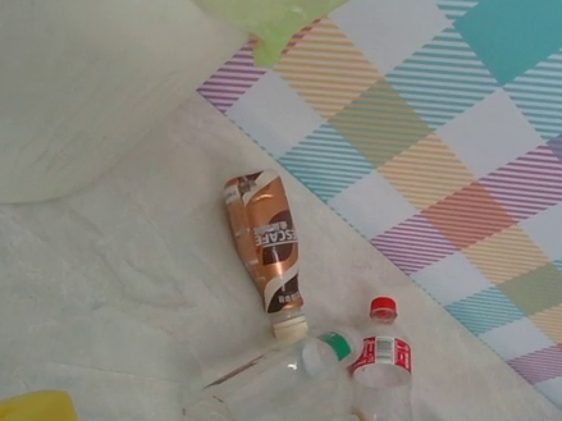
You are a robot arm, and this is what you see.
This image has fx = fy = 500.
The distance from the camera to the surface at <160, 210> comes out to 18.7 inches.
In this photo, of the surface at <86, 165> and the surface at <201, 95>, the one closer to the camera is the surface at <86, 165>.
The surface at <519, 37> is at a depth of 18.6 inches.
Along the camera's viewing axis, the surface at <72, 163> is 13.9 inches out.
Of the surface at <375, 196> and the surface at <18, 161>, the shallower in depth is the surface at <18, 161>.
The surface at <375, 196> and the surface at <519, 37> sit about 9.9 inches from each other.
